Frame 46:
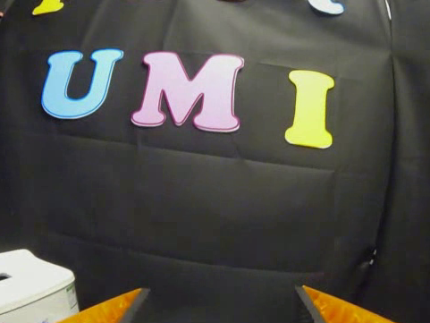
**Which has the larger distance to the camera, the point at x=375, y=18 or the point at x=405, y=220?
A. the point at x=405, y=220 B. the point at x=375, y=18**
B. the point at x=375, y=18

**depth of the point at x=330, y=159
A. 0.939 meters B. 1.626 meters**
A. 0.939 meters

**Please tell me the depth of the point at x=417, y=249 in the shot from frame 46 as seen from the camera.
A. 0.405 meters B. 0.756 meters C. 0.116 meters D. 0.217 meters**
B. 0.756 meters

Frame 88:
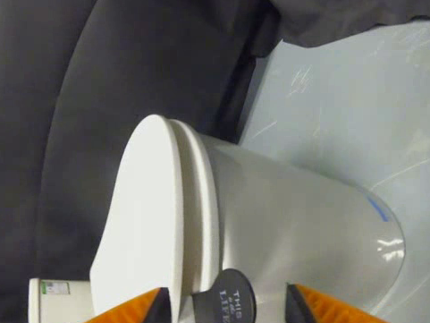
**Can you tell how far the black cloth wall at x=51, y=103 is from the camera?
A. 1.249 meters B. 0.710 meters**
B. 0.710 meters

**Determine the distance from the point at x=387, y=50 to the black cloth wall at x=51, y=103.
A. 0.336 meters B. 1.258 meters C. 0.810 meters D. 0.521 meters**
C. 0.810 meters

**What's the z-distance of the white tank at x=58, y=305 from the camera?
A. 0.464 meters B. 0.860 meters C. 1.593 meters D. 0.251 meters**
A. 0.464 meters

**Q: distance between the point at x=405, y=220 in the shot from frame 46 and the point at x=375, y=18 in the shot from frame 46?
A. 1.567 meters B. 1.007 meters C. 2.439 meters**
B. 1.007 meters

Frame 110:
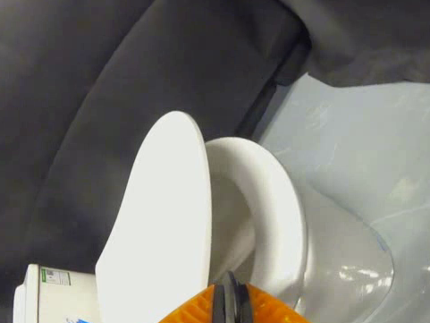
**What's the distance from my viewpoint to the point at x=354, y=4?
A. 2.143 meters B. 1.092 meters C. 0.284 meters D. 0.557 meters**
D. 0.557 meters

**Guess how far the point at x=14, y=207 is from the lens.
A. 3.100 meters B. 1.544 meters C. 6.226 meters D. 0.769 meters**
D. 0.769 meters

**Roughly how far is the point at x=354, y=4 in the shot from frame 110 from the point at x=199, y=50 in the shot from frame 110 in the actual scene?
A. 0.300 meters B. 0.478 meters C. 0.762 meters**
B. 0.478 meters

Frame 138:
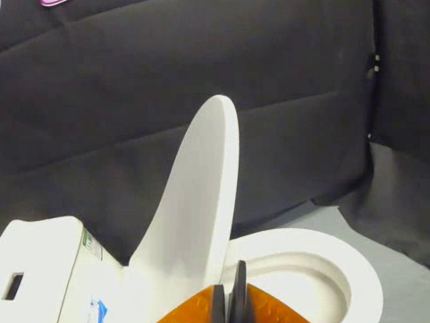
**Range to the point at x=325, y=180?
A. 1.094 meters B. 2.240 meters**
A. 1.094 meters

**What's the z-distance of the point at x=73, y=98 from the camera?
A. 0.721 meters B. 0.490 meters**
A. 0.721 meters

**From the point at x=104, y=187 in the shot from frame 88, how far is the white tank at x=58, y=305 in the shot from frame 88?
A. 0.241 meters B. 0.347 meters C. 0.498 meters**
C. 0.498 meters

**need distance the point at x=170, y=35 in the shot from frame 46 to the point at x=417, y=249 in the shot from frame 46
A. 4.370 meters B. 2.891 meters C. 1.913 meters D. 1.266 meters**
D. 1.266 meters

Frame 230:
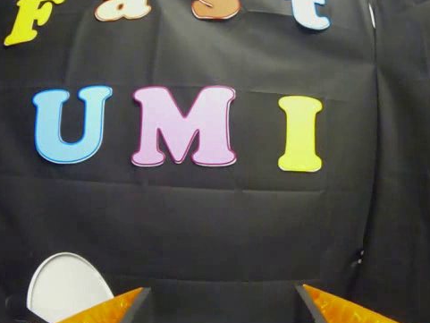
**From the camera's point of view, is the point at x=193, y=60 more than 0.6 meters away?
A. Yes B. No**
A. Yes

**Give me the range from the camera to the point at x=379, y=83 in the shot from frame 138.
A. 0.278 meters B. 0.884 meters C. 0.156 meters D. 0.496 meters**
B. 0.884 meters

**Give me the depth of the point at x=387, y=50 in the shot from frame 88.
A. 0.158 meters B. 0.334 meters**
B. 0.334 meters

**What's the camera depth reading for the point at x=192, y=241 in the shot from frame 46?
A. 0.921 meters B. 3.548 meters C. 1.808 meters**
A. 0.921 meters

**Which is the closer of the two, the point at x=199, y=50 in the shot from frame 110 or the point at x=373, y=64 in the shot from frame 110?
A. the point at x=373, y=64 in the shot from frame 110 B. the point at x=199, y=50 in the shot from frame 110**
A. the point at x=373, y=64 in the shot from frame 110

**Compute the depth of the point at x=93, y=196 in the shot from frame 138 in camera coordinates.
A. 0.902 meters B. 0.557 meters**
A. 0.902 meters

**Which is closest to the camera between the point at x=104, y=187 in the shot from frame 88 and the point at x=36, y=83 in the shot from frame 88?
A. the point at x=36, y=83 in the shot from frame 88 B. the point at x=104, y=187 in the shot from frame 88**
A. the point at x=36, y=83 in the shot from frame 88

